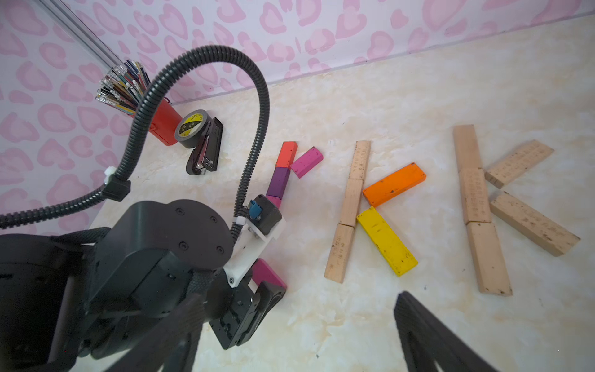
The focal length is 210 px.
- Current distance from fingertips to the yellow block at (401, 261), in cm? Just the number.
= 22.5
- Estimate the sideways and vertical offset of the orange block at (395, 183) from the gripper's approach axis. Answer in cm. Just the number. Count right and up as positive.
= (15.2, -5.1)
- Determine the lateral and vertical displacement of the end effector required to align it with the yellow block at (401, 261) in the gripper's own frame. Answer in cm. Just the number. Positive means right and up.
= (13.6, -11.3)
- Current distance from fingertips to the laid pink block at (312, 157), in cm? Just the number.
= 32.2
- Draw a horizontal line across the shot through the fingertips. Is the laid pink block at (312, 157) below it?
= no
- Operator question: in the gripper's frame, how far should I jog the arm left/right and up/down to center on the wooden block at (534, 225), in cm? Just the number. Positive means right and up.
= (27.4, -5.6)
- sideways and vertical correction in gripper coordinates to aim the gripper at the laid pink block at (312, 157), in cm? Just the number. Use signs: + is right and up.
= (3.1, -4.3)
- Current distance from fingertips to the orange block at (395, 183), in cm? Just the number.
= 27.7
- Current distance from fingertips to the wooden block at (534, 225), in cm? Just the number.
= 31.1
